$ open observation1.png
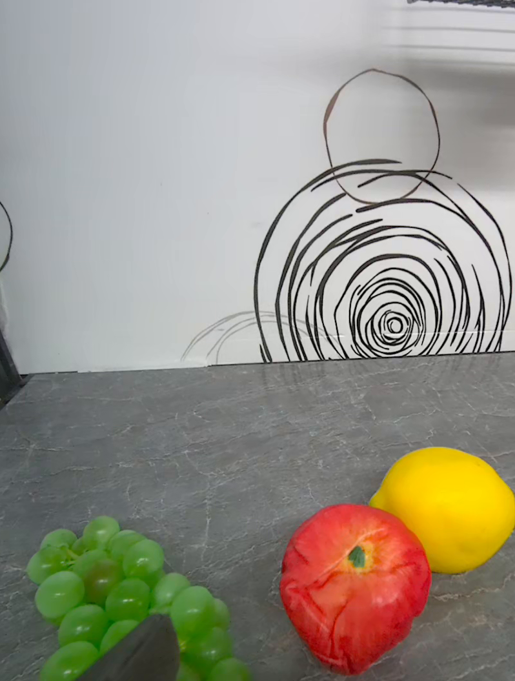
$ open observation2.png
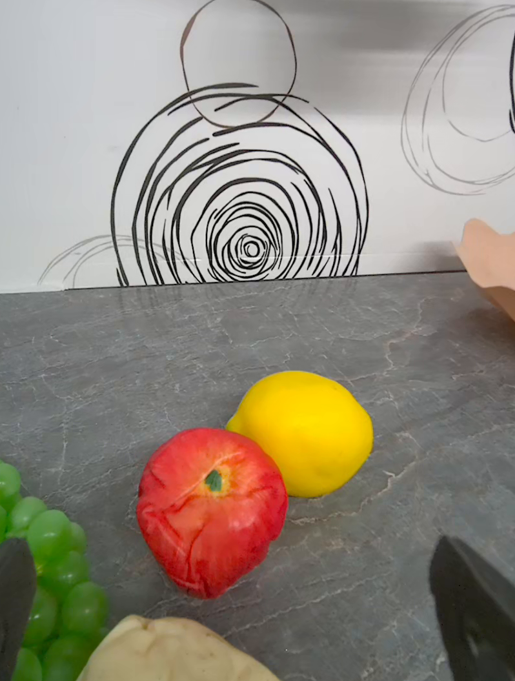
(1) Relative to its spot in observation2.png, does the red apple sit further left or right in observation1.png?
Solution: Right
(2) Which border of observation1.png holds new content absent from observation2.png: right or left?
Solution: Left
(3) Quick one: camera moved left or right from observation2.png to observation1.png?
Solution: Left
